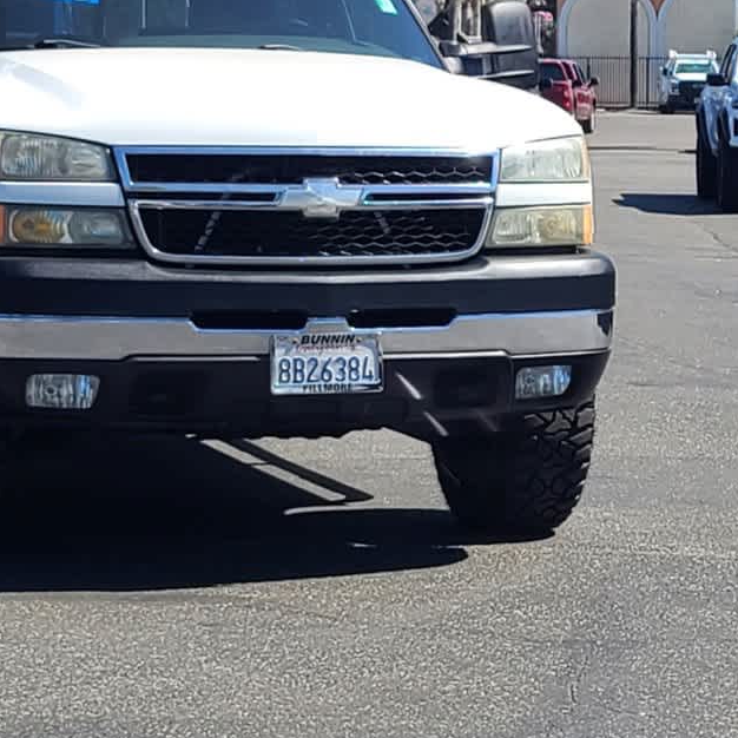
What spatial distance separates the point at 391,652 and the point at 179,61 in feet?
7.13

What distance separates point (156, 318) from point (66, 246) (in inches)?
13.0

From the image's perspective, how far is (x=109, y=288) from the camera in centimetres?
686

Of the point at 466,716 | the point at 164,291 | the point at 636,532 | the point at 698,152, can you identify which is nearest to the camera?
the point at 466,716

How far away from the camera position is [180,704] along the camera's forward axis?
5923mm

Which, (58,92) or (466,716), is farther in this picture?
(58,92)

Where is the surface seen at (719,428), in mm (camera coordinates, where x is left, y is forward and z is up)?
(-1481, 10587, -252)

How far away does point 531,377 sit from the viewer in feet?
24.0

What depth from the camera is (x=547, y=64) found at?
4442cm

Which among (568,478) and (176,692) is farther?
(568,478)

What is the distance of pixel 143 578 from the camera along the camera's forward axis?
733 centimetres

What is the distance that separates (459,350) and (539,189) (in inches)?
22.5

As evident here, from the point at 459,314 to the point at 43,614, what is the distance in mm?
1444

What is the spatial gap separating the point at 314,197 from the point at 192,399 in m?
0.66

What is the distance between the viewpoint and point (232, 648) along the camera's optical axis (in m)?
6.47

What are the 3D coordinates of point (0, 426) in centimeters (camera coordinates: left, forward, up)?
(105, 721, -16)

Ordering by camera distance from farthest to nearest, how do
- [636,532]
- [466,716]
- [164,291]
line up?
1. [636,532]
2. [164,291]
3. [466,716]

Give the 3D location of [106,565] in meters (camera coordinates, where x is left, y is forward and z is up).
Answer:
(0.78, 7.51, -0.58)

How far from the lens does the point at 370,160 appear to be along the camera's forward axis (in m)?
7.11

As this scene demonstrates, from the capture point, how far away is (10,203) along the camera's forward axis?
22.8ft

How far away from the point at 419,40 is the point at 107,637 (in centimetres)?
297

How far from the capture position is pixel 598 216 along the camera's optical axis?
2500cm
